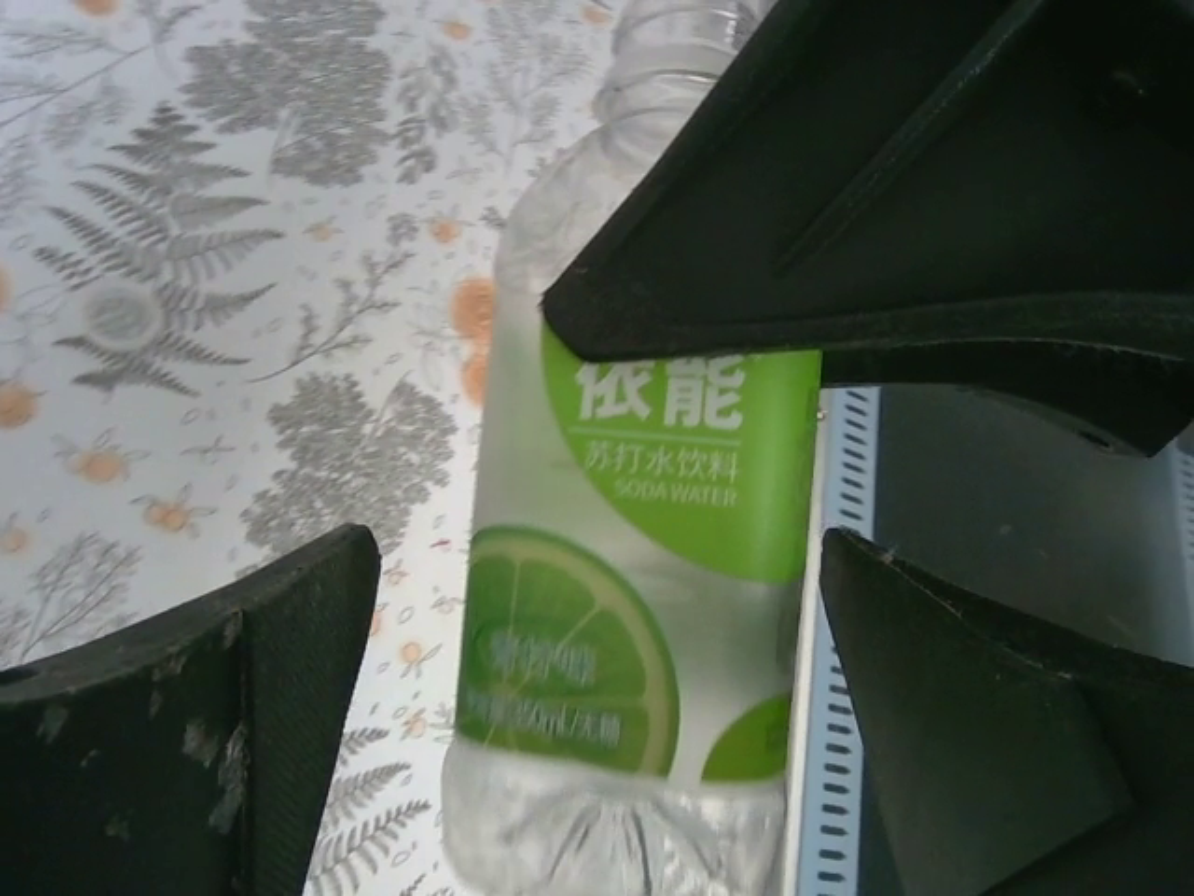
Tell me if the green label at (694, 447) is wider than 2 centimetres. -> yes
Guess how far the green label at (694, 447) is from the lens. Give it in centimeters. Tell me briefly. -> About 11.0 centimetres from the camera.
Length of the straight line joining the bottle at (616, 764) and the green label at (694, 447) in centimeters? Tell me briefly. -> Close to 4.9 centimetres.
